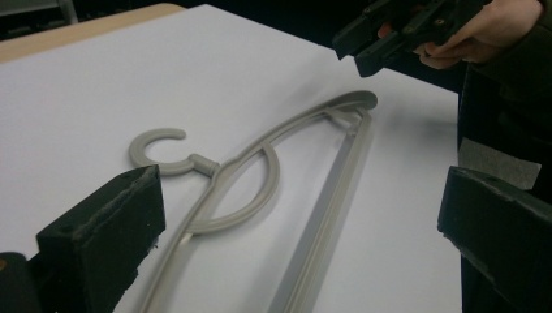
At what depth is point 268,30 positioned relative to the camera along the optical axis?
0.526 meters

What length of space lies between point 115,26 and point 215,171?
392 millimetres

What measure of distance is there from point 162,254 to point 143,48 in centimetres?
32.0

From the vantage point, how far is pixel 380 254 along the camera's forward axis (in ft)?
0.752

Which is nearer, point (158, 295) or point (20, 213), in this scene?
point (158, 295)

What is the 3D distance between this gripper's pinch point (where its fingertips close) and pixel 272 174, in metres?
0.152

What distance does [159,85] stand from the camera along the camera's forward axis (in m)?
0.344

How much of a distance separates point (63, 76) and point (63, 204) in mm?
190

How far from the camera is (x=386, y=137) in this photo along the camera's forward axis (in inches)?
13.62

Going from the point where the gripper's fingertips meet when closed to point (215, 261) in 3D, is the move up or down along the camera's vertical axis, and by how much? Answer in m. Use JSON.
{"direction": "down", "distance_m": 0.067}

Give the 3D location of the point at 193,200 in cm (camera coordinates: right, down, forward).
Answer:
(-6.9, 3.6, 23.5)

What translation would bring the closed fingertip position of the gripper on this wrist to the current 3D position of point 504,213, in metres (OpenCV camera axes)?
(0.047, 0.007, -0.044)

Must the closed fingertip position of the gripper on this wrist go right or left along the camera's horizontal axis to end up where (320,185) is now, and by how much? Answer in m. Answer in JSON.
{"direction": "right", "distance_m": 0.033}

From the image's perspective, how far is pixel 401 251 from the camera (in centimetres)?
23.5

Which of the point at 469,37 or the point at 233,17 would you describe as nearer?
the point at 469,37

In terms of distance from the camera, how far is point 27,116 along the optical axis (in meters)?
0.269

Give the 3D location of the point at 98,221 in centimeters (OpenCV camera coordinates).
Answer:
(-3.9, 1.4, 6.2)

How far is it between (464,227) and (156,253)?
0.612ft

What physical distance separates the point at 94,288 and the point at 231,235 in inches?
6.35

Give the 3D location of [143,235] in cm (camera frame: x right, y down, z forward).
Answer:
(-3.7, 2.2, 7.9)

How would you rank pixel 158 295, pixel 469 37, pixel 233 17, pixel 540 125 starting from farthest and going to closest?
pixel 233 17 → pixel 540 125 → pixel 469 37 → pixel 158 295

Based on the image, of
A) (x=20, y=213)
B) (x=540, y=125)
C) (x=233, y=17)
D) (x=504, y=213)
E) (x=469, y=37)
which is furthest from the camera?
(x=233, y=17)

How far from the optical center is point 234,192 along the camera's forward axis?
9.76 inches

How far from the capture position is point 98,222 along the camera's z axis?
0.062 meters

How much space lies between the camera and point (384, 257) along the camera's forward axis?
0.748ft

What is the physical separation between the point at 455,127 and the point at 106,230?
441 millimetres

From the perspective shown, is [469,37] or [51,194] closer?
[51,194]
